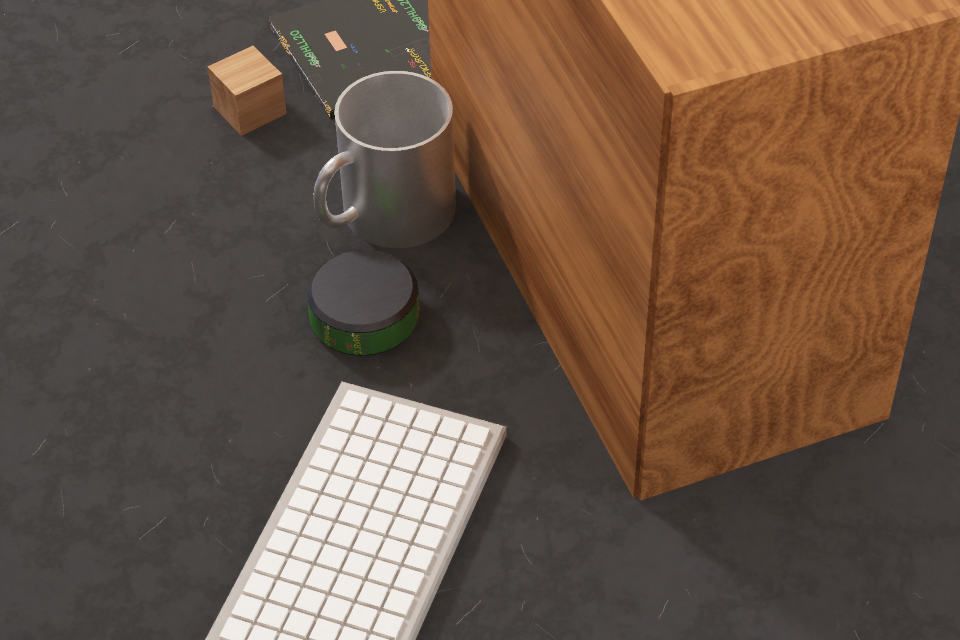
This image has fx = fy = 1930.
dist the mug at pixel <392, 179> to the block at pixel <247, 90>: 0.19 m.
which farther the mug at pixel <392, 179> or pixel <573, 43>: The mug at pixel <392, 179>.
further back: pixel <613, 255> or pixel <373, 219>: Pixel <373, 219>.
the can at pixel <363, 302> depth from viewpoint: 1.46 m.
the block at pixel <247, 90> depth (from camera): 1.61 m.
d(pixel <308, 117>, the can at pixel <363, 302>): 0.25 m.
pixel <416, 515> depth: 1.35 m.
